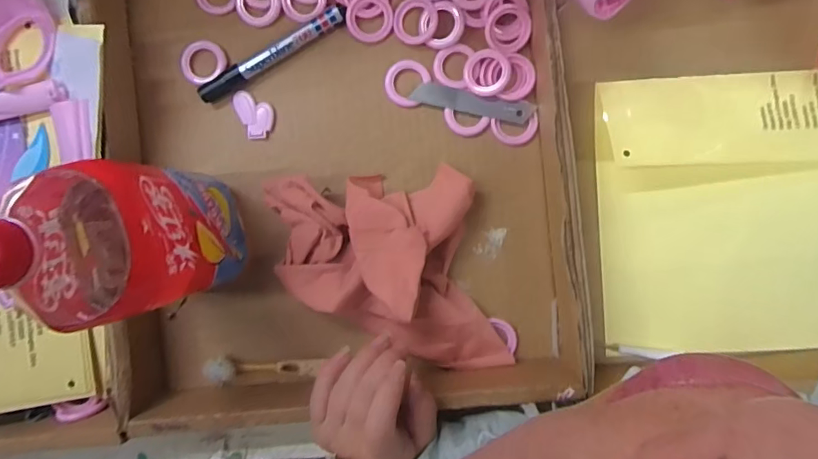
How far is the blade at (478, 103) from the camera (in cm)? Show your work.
Edges: (413, 90), (531, 115)
Actual span across the view ≈ 9.8 cm
Span in the image = √((531 - 413)² + (115 - 90)²) = 121 px
Focal length ≈ 510 px
Depth = focal length × actual span / span in the image = 510 × 9.8 / 121 = 41.3 cm
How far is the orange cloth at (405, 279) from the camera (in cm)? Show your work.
Edges: (266, 187), (515, 360)
Actual span across the view ≈ 23.3 cm
Span in the image = √((515 - 266)² + (360 - 187)²) = 303 px
Depth = focal length × actual span / span in the image = 510 × 23.3 / 303 = 39.2 cm
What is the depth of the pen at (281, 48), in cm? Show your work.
Edges: (200, 99), (346, 10)
Actual span across the view ≈ 13.9 cm
Span in the image = √((346 - 200)² + (99 - 10)²) = 171 px
Depth = focal length × actual span / span in the image = 510 × 13.9 / 171 = 41.5 cm
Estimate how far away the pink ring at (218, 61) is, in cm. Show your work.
Edges: (181, 72), (224, 51)
Actual span across the view ≈ 4.0 cm
Span in the image = √((224 - 181)² + (72 - 51)²) = 48 px
Depth = focal length × actual span / span in the image = 510 × 4.0 / 48 = 42.5 cm
